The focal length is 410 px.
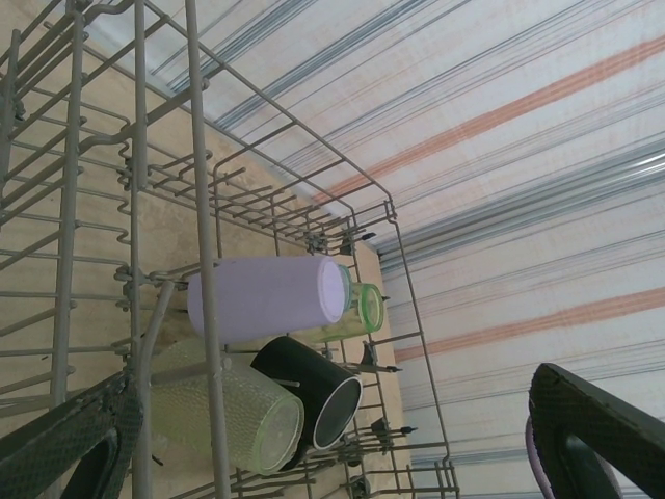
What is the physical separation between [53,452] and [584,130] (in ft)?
2.822

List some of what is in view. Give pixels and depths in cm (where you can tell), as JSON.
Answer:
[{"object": "ribbed yellow-green cup", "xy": [230, 406]}, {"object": "dark cup", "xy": [313, 390], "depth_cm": 38.1}, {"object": "lavender cup", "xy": [265, 296], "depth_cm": 35.3}]

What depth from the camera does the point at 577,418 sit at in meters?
0.075

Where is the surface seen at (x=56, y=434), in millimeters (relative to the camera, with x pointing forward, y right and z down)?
(67, -46, 31)

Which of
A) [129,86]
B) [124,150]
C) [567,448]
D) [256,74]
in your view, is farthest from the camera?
[256,74]

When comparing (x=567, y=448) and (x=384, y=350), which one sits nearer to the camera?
(x=567, y=448)

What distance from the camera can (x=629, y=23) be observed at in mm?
542

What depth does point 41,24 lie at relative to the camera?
1.294ft

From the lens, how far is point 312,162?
734mm

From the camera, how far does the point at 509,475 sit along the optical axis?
0.752 meters

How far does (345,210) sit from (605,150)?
518mm

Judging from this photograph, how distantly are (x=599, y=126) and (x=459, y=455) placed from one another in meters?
0.676

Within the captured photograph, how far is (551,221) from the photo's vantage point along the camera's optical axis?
87.0 centimetres

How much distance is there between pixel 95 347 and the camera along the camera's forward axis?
33.8 centimetres

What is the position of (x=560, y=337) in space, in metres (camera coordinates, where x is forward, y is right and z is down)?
(0.788, 0.455, 0.177)

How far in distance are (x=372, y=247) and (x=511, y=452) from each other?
0.522 meters

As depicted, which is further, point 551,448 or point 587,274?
point 587,274

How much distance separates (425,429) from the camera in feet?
2.819
